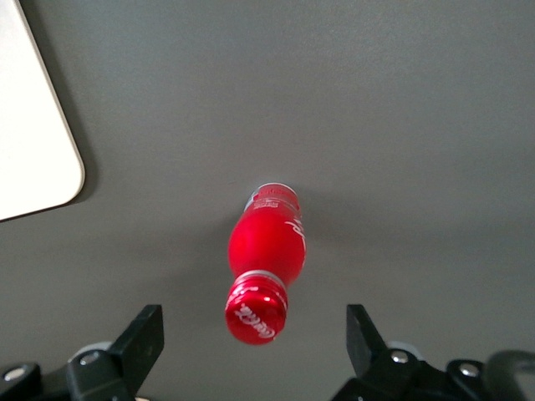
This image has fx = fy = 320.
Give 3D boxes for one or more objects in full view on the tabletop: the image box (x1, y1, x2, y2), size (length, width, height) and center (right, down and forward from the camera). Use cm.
red bottle: [225, 183, 306, 345], [4.2, 3.6, 18.2], [0.2, 1.7, 21.7] cm

